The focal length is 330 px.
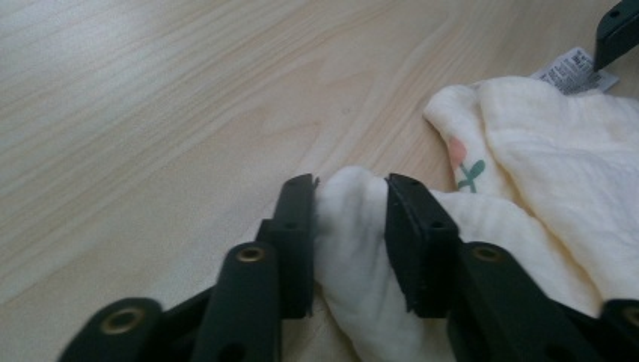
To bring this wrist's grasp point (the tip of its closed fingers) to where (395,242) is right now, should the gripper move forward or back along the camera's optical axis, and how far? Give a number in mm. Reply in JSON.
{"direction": "back", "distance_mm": 28}

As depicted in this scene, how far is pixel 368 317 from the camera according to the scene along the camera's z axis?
0.261ft

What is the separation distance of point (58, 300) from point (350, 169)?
9.4 centimetres

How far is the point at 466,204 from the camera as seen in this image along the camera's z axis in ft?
0.304

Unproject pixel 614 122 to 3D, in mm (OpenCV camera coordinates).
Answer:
(102, -20, 112)

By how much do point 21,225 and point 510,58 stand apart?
222 mm

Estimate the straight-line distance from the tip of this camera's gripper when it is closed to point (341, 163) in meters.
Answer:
0.021

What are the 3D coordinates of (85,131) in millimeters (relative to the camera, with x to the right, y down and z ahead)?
(-86, -18, 119)

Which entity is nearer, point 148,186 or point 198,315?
point 198,315

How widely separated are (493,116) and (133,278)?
12.8cm

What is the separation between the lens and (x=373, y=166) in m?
0.129

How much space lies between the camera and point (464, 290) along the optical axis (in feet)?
0.210

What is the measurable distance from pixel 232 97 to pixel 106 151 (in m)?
0.051

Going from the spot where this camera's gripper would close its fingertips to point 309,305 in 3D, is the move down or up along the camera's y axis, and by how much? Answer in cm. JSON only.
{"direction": "down", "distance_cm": 2.1}

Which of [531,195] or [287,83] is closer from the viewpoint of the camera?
[531,195]

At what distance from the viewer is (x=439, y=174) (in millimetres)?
132

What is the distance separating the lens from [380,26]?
17.2 centimetres

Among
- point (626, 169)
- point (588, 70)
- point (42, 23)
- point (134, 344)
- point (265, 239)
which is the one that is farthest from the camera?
point (588, 70)

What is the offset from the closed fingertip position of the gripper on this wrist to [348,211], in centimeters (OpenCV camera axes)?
(-0.1, 0.1, -2.1)

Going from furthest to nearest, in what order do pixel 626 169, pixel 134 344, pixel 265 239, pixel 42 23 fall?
1. pixel 42 23
2. pixel 626 169
3. pixel 265 239
4. pixel 134 344

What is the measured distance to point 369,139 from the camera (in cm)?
13.5

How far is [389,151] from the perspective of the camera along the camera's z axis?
5.26 inches

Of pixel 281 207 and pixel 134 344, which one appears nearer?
pixel 134 344

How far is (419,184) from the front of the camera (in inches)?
3.58

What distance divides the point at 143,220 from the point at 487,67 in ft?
0.562

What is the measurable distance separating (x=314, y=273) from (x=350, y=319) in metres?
0.015

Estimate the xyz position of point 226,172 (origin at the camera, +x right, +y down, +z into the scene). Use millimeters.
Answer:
(-34, -3, 120)
